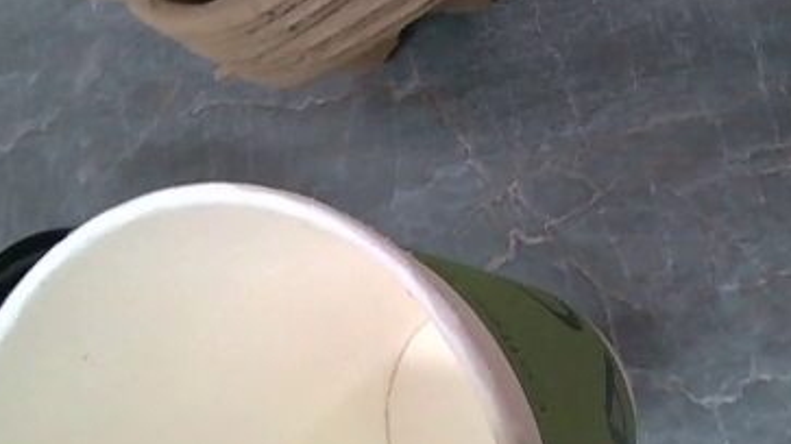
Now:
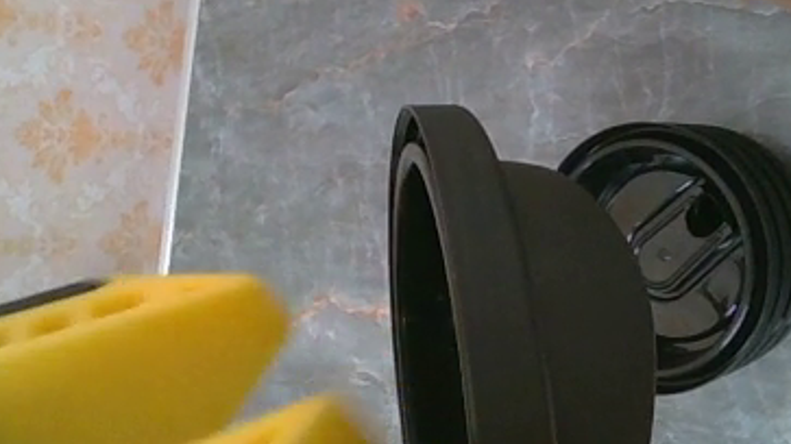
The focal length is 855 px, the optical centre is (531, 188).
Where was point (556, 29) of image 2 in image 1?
[109, 141]
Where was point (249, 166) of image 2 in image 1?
out of view
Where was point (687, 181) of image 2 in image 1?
hidden
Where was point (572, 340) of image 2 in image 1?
moved
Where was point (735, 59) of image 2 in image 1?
[271, 157]
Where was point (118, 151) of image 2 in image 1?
out of view
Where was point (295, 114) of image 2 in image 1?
out of view
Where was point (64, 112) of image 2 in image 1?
out of view
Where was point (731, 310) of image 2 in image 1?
hidden
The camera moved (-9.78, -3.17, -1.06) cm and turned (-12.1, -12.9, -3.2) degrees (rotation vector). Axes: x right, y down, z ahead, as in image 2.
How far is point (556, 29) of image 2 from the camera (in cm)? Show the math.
Same point in image 1: (109, 141)
Lens distortion: small
Corrected for the turn = (109, 141) rotated by (12.1, 12.9, 3.2) degrees = (326, -52)
Disparity in x = 326 - 556 = -230 px
Pixels from centre = 326 - 531 = -205 px
Depth = (focal length × move right - pixels from centre × move ahead) / disparity = (855 × (-9.78) - (-205) × (-1.06)) / (-230) = (-8361.9 - 217.3) / (-230) = -8579.2 / (-230) = 37.3 cm
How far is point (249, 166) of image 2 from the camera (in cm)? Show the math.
Same point in image 1: out of view, so can't triangulate
Depth by eye ≈ 48.7 cm
